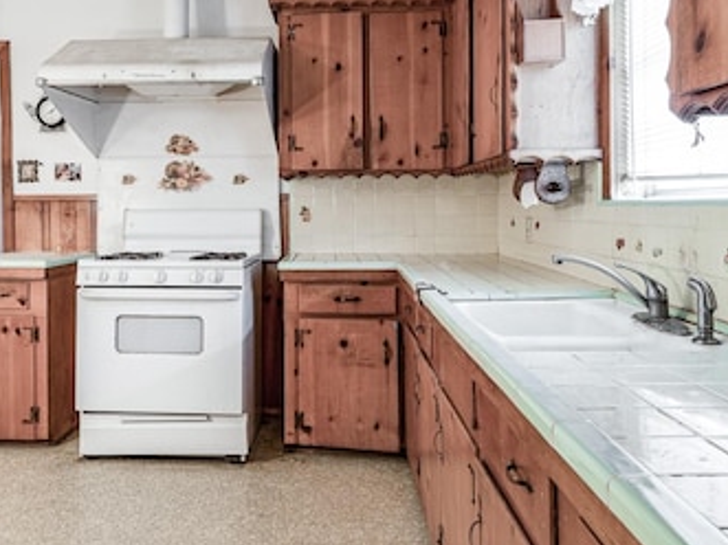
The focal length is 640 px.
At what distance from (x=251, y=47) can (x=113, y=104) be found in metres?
0.93

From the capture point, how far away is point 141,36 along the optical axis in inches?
129

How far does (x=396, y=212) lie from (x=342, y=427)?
1.14m

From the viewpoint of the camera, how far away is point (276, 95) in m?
3.11

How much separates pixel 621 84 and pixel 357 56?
1295 millimetres

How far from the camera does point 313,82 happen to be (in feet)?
9.87

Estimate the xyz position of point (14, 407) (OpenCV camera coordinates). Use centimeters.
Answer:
(-164, 63, 292)

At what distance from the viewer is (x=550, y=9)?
2.15 m

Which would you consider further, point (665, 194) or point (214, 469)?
point (214, 469)

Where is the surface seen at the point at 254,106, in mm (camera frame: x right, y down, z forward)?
(-600, -896, 3335)

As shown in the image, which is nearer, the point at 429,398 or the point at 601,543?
the point at 601,543

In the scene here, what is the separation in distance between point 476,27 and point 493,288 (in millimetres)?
1089

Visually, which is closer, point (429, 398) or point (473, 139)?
point (429, 398)

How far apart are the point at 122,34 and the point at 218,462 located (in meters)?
2.28

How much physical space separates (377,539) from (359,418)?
65cm

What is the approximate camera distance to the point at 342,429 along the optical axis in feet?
9.47

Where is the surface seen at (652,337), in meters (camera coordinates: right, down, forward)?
(0.62, 0.13, 1.51)

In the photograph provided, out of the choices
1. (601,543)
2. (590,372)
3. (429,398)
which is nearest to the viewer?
(601,543)

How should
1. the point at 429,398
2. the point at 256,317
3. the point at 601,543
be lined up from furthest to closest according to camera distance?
the point at 256,317 > the point at 429,398 > the point at 601,543

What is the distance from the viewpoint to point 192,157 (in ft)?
10.9

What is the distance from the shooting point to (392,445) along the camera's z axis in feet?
9.43

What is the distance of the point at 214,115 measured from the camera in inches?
130

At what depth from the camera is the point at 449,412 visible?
174cm
